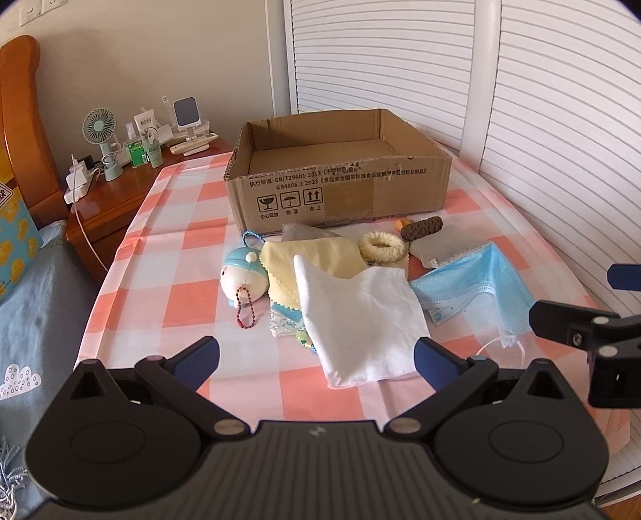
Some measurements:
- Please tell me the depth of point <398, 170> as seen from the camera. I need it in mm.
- 303 mm
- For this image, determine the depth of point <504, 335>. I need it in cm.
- 20.1 cm
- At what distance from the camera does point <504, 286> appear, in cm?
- 22.0 cm
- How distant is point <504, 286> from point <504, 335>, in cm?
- 4.4 cm
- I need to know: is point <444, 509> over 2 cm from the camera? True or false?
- True
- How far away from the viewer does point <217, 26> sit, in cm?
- 70.8 cm
